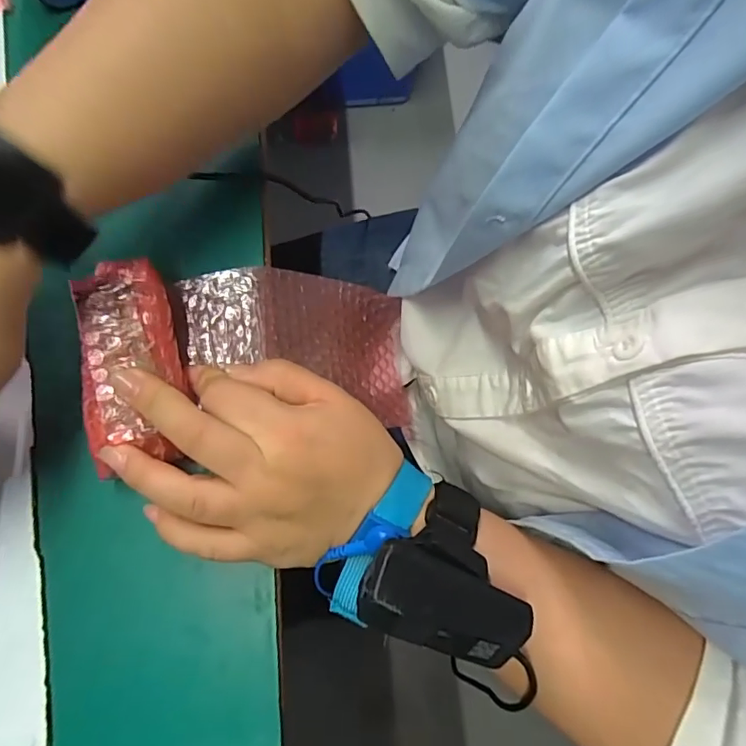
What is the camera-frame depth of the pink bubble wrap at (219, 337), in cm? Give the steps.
Opposite edges: (80, 373), (398, 345)
True span across the view: about 18.8 cm
Span in pixels = sqrt((398 - 80)^2 + (373 - 345)^2) = 319 px
Focal length: about 510 px
Depth = focal length * true span / span in pixels = 510 * 18.8 / 319 = 30.1 cm
